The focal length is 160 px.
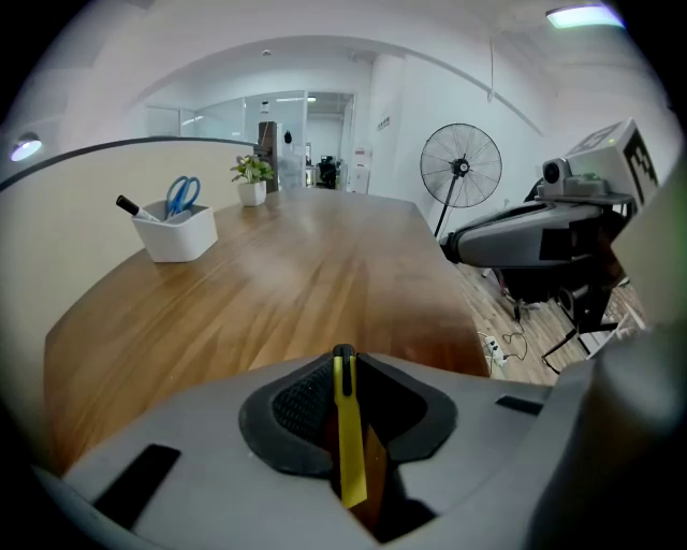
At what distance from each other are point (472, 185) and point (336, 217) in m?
1.637

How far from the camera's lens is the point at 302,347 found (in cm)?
11.7

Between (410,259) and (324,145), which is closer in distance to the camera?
(410,259)

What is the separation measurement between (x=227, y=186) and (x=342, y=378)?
932 mm

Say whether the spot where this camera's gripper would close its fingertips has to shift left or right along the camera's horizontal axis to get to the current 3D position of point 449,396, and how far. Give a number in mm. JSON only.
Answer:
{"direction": "right", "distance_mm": 34}

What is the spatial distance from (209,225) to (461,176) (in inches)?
71.42

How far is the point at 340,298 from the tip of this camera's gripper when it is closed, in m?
0.062

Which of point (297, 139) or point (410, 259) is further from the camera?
point (297, 139)

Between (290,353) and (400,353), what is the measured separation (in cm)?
8.6

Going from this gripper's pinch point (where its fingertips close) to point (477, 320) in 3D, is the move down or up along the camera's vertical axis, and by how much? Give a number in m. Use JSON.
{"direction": "down", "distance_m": 0.346}

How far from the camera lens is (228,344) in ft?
0.358

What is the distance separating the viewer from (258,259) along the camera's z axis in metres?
0.209

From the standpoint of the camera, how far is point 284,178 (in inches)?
119.70

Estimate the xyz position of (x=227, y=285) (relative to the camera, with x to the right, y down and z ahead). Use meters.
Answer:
(-0.135, 0.014, 0.163)

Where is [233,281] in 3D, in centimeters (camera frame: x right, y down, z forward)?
(-13.0, 1.0, 16.9)

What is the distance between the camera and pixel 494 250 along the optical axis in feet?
0.256

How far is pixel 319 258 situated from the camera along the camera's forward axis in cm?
22.2

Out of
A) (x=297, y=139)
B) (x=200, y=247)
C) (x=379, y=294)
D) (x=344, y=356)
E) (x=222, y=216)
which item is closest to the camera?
(x=344, y=356)

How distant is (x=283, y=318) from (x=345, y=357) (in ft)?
0.216

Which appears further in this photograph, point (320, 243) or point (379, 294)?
point (320, 243)

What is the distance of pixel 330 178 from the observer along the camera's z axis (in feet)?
14.726

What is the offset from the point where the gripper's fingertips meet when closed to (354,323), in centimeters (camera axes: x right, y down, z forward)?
(0.1, -0.9, 2.9)

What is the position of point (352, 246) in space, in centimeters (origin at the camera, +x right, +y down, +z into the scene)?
(1.3, -4.3, 25.7)

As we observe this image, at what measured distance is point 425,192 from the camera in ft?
5.133

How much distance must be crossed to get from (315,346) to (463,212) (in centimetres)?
225.6

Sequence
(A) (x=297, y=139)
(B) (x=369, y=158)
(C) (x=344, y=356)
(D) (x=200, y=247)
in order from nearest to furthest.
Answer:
(C) (x=344, y=356), (D) (x=200, y=247), (B) (x=369, y=158), (A) (x=297, y=139)

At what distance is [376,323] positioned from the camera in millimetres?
141
